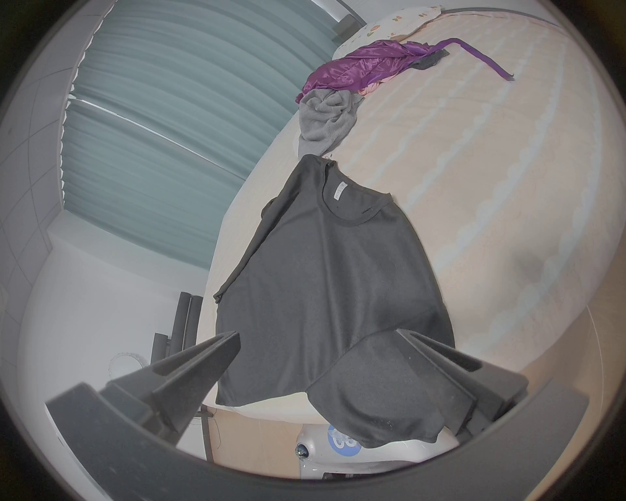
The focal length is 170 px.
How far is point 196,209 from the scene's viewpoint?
167.5cm

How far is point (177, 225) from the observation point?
1748 millimetres

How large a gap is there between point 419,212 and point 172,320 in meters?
2.658

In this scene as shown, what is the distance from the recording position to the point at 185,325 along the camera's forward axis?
174.2 centimetres

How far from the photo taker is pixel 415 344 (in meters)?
0.068

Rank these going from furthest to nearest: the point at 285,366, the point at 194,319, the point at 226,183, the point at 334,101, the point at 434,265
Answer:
the point at 194,319
the point at 226,183
the point at 334,101
the point at 285,366
the point at 434,265

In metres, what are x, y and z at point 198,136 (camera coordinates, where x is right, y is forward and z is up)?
(-1.023, 1.156, 1.022)

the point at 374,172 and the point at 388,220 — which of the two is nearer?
the point at 388,220

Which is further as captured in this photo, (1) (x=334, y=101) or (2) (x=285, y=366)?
(1) (x=334, y=101)

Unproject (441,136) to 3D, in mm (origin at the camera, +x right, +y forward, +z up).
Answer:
(168, 160, 149)

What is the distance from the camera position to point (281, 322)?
264 mm

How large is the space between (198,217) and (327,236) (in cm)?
207.1

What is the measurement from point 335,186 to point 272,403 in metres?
0.383

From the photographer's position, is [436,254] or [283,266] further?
[283,266]

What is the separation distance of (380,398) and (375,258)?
142 mm

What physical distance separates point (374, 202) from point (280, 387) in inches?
11.85

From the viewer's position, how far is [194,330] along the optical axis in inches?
68.04

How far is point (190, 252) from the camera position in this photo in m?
2.111

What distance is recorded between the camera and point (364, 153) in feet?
0.869

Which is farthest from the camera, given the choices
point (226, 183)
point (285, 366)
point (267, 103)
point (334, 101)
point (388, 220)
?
point (226, 183)

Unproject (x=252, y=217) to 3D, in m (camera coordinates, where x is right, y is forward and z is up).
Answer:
(-0.231, 0.626, 0.128)

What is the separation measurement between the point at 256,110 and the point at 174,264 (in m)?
2.315

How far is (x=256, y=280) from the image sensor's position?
389 mm
